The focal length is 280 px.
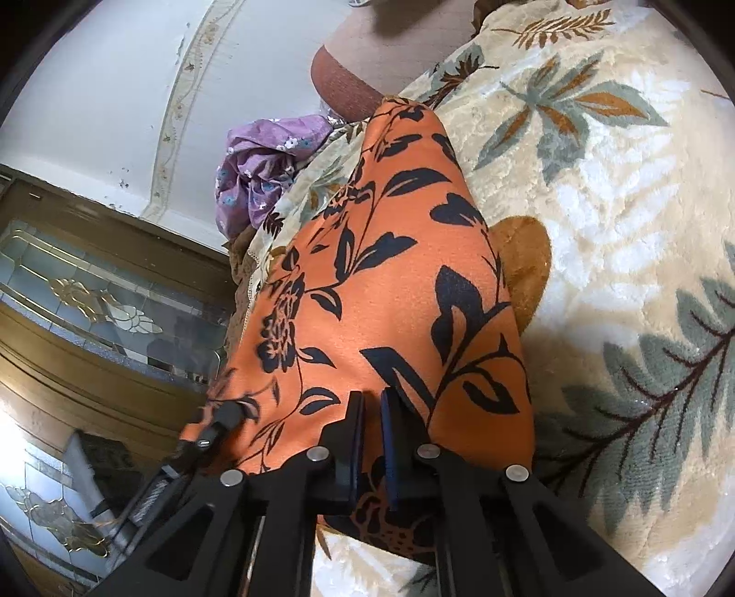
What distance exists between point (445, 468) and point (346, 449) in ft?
0.100

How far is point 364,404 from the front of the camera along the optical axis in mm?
105

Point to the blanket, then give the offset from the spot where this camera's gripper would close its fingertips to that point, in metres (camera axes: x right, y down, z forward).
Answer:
(597,193), offset (0.112, -0.102, -0.032)

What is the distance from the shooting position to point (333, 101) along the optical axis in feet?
1.394

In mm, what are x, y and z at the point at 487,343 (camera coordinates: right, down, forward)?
(41, 7, 96)

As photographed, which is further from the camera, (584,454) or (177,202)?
(177,202)

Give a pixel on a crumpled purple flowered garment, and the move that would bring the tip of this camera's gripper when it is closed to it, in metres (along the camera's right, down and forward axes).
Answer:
[267,170], offset (-0.220, -0.353, 0.364)

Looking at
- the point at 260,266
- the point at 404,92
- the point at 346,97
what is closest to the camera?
the point at 404,92

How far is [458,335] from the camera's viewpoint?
9.9 cm

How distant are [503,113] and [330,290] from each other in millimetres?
201

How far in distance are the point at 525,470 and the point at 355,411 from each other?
6.1cm

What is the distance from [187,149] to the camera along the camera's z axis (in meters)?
0.701

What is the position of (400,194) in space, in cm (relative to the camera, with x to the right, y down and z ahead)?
(1.4, -6.5, 13.1)

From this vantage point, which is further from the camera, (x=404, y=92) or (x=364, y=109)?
(x=364, y=109)

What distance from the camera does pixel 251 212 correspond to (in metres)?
0.576

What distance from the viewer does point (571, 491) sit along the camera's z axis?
7.0cm

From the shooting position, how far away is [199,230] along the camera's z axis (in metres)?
1.024

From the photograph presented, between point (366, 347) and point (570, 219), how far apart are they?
0.119 meters

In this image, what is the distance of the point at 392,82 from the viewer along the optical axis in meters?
0.347
